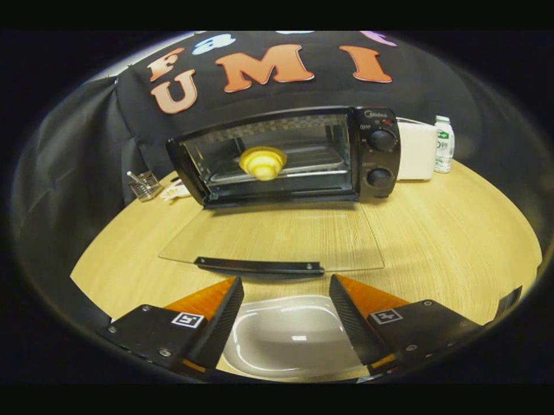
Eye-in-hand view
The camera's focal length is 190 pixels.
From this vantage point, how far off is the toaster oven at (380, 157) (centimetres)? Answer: Close to 20.7 centimetres.
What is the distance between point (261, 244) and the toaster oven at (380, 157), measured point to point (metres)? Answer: I get 0.213 metres.
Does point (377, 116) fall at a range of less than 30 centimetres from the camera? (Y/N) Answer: Y
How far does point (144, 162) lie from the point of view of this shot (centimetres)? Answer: Roughly 99.0 centimetres.
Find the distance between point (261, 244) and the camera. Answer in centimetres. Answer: Point (261, 244) sits about 26.5 centimetres away.
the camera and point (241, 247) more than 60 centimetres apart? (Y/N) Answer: N
